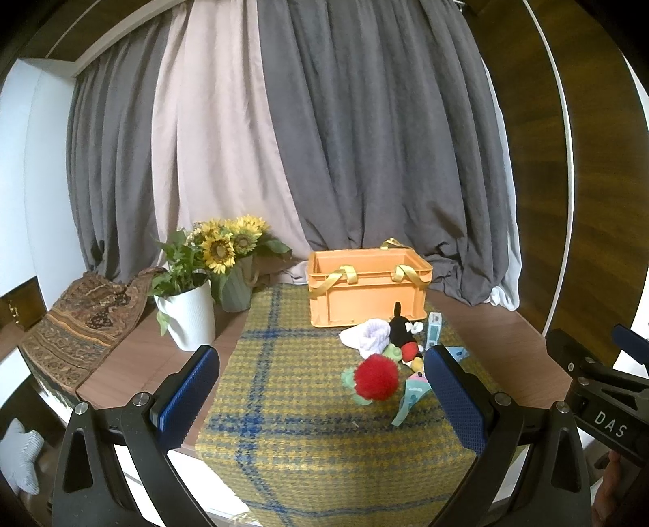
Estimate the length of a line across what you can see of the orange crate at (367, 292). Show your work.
True size ≈ 28.6 cm
Edges: (308, 289), (431, 278)
Size in the image = √((431 - 308)² + (289 - 278)²) = 123 px
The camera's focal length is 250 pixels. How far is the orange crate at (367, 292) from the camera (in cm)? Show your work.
Depth = focal length · true size / size in the image = 250 · 28.6 / 123 = 58.1 cm
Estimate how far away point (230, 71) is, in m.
0.562
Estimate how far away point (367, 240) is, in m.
0.763
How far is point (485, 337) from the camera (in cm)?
49.4
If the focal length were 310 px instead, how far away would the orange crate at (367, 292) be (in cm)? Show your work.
Depth = focal length · true size / size in the image = 310 · 28.6 / 123 = 72.1 cm
